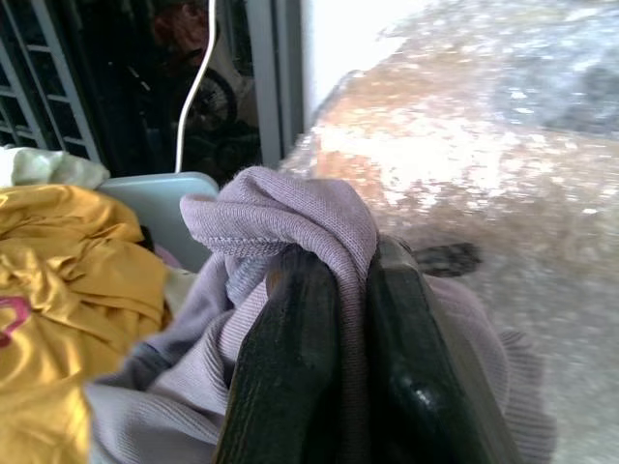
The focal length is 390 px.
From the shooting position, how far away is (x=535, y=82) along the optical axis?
6.76 inches

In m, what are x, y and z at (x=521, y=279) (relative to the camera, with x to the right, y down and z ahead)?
(0.093, 0.023, 0.172)

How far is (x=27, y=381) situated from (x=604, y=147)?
1.132 ft

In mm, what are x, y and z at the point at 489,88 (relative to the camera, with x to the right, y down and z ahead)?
(82, -64, 179)

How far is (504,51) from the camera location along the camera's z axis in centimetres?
19.0

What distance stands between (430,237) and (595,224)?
65 mm

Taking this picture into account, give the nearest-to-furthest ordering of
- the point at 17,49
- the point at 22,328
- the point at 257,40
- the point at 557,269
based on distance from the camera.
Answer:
the point at 557,269, the point at 22,328, the point at 257,40, the point at 17,49

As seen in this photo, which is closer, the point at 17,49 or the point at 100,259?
the point at 100,259

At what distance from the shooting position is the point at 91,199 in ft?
1.45

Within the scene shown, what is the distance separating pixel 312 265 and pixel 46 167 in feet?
1.63

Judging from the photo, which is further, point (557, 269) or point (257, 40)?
point (257, 40)

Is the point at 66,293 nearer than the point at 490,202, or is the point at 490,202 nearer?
the point at 490,202

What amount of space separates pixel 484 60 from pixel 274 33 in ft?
2.00

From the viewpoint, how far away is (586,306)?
0.534 ft

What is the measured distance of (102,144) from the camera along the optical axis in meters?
1.14

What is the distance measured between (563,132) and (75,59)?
3.893 feet

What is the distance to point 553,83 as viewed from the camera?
0.552ft

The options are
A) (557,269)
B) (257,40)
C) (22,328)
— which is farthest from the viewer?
(257,40)

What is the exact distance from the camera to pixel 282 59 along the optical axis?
2.401ft

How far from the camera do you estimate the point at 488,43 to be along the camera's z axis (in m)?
0.20

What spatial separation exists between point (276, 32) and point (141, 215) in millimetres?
419

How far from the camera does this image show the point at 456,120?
0.581 ft

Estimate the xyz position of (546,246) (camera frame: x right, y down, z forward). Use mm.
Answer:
(98, 8, 163)
